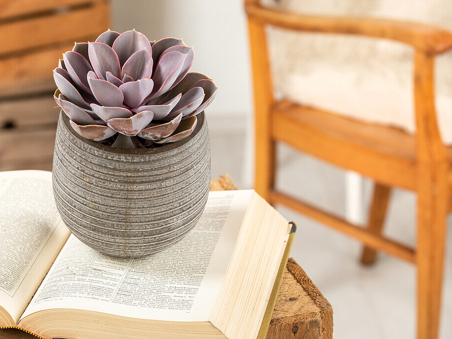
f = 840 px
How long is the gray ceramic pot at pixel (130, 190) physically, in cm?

approx. 13.9 centimetres

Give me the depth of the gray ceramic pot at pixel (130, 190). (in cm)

approx. 73.9 centimetres

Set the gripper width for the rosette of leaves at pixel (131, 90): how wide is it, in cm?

approx. 13.9 centimetres

